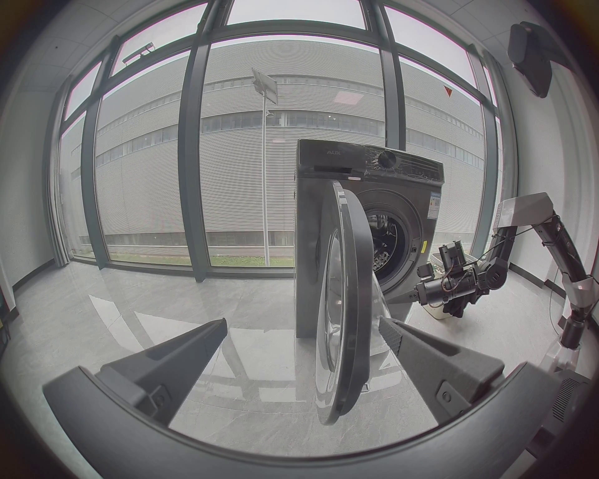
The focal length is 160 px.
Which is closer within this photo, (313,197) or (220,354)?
(313,197)

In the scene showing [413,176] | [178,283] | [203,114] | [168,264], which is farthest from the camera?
[168,264]

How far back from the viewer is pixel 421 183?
0.486 metres

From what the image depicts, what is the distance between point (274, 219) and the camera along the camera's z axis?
1175mm

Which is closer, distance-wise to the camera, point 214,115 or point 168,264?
point 214,115

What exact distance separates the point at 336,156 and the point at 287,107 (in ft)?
2.731

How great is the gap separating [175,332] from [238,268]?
68.0 cm

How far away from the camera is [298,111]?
935 millimetres

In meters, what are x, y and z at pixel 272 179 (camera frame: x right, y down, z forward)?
(-0.188, -0.423, 1.084)

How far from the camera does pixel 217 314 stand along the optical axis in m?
0.828

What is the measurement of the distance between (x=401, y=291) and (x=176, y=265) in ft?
5.555

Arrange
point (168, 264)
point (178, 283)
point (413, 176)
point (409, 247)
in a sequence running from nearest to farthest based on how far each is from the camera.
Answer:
1. point (413, 176)
2. point (409, 247)
3. point (178, 283)
4. point (168, 264)

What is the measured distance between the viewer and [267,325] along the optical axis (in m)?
0.788

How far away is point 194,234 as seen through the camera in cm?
104.4

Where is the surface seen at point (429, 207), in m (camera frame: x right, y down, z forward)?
(0.511, -0.126, 0.523)

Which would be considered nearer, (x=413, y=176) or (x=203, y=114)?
(x=413, y=176)

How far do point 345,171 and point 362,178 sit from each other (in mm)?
61

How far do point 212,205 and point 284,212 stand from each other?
1.798ft

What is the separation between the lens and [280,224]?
3.909 ft

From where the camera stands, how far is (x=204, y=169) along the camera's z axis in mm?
1023

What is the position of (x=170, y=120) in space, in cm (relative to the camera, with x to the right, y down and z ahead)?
(-100.0, -92.9, 86.1)

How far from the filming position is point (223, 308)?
880 millimetres

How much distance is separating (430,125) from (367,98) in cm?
61.2
